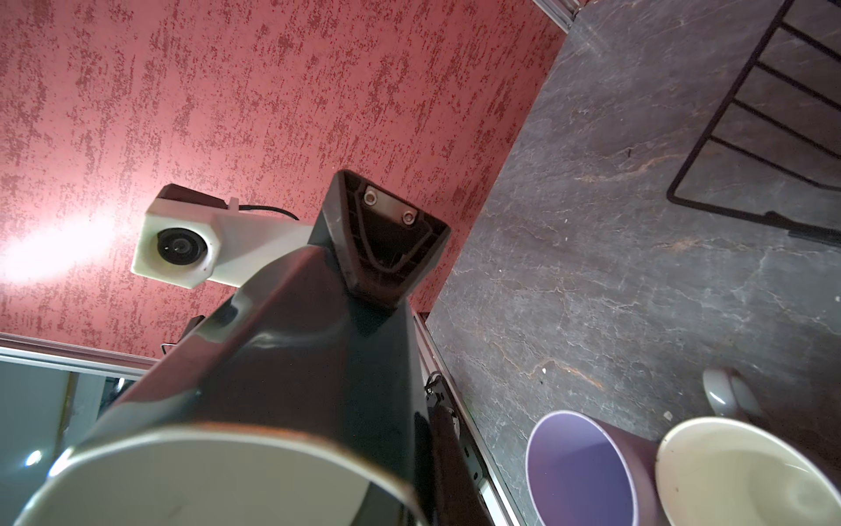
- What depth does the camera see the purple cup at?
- Its depth is about 10.5 inches.
